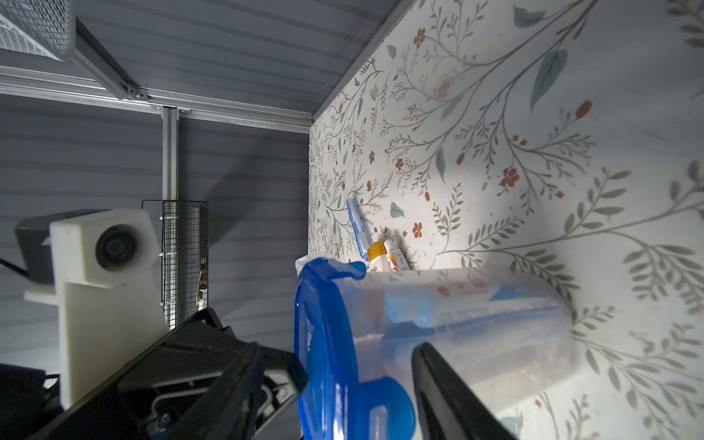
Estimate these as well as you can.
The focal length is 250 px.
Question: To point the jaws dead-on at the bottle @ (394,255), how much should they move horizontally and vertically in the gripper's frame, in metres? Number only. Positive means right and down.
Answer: 0.060, 0.079

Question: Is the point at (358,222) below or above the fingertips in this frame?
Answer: above

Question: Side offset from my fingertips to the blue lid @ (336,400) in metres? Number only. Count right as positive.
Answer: -0.002

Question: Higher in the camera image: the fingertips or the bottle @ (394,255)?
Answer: the bottle @ (394,255)

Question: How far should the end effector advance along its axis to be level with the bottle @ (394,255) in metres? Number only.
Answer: 0.176

